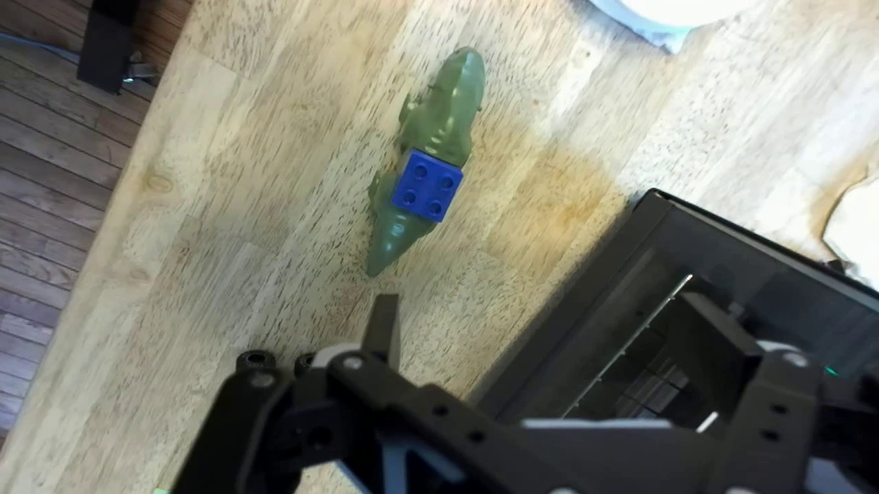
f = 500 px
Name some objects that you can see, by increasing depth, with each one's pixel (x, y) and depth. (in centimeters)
- blue toy block: [426, 186], 29.2 cm
- green toy crocodile: [439, 125], 29.7 cm

